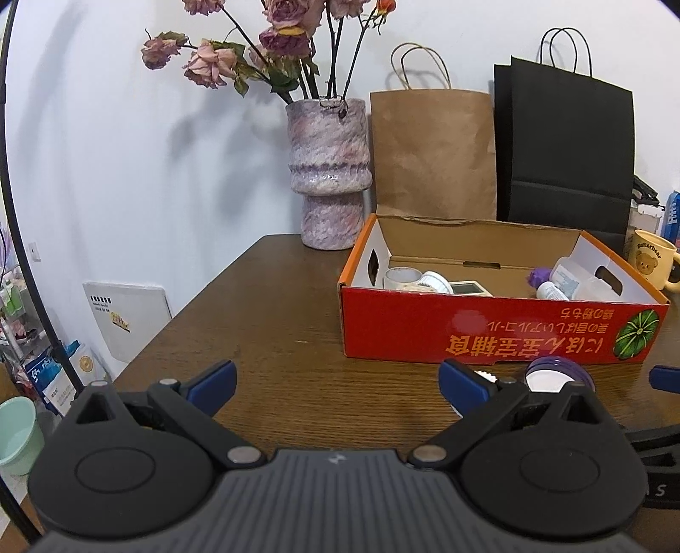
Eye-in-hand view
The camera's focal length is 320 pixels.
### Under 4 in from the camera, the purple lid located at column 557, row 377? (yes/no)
No.

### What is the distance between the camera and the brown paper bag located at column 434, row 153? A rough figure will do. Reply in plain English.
Close to 18 in.

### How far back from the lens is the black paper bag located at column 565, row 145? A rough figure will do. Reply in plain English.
Roughly 14 in from the viewpoint.

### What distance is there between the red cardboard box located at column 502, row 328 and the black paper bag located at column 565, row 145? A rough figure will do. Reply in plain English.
It comes to 14 in.

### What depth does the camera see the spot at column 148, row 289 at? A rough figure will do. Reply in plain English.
It's roughly 31 in from the lens.

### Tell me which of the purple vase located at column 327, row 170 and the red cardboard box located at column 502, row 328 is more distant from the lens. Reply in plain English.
It would be the purple vase.

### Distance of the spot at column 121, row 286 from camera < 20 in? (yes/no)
No.

